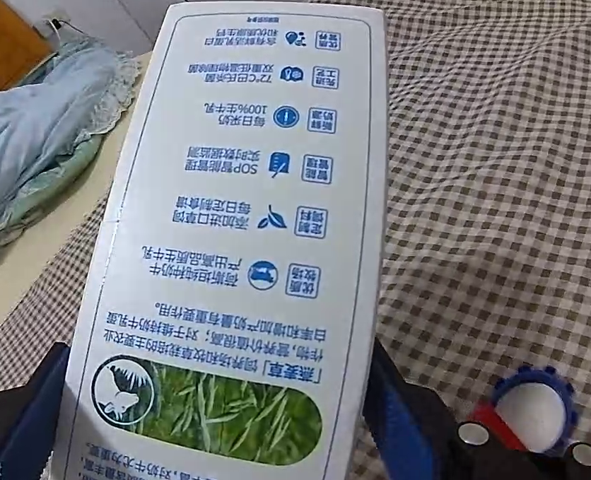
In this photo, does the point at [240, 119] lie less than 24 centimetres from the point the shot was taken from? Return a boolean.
True
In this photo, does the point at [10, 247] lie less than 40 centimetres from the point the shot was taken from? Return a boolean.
False
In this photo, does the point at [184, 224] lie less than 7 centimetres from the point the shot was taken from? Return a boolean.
False
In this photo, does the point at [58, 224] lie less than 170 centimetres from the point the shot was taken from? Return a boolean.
True
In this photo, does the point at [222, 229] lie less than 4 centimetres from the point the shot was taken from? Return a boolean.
False
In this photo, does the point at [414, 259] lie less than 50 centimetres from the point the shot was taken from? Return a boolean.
True
